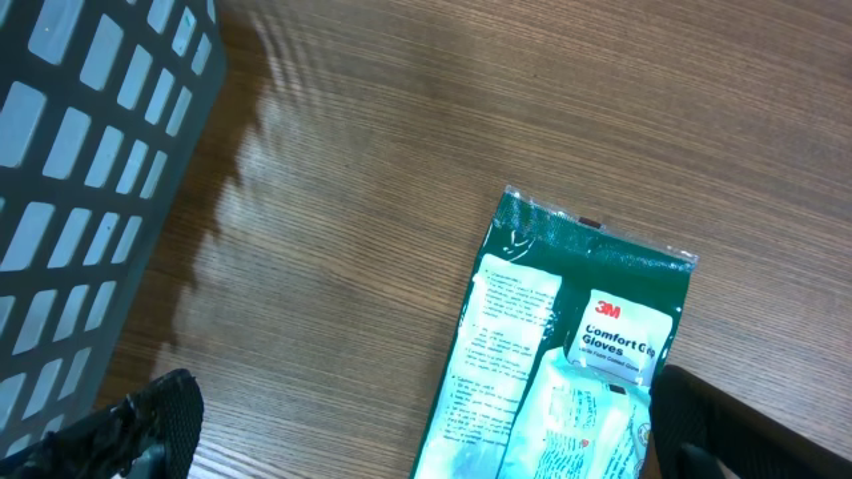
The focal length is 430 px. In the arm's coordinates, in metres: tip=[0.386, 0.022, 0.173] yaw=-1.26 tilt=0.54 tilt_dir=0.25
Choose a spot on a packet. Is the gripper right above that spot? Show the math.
Packet: pixel (575, 297)
Spot straight below the gripper: (414, 316)
Offset right in the picture ≈ 0.100 m
Offset up in the picture ≈ 0.014 m
Picture right, in the arm's axes = (cos(yaw), sin(yaw)) = (cos(-1.26), sin(-1.26)) = (0.306, -0.952)
Picture up, in the arm's axes = (-sin(yaw), cos(yaw)) = (0.952, 0.306)
Move = offset right * picture right + offset up * picture up = 0.100 * (0.306, -0.952) + 0.014 * (0.952, 0.306) = (0.044, -0.091) m
Target = tip + move = (0.386, 0.022) + (0.044, -0.091) = (0.430, -0.069) m
Distance to move = sqrt(0.044^2 + (-0.091)^2) = 0.101 m
Lined up (within 0.02 m)? 0.101 >= 0.02, so no
